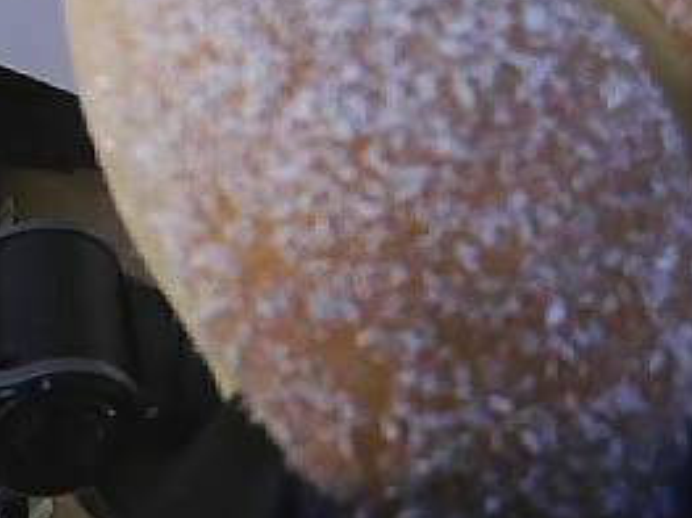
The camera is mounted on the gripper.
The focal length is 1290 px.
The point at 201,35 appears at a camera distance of 86 millimetres.
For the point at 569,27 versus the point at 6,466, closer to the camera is the point at 569,27.
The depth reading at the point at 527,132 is 83 millimetres.
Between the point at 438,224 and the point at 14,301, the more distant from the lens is the point at 14,301.
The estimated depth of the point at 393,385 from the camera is 84 millimetres.
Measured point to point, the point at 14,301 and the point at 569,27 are 437 millimetres apart.
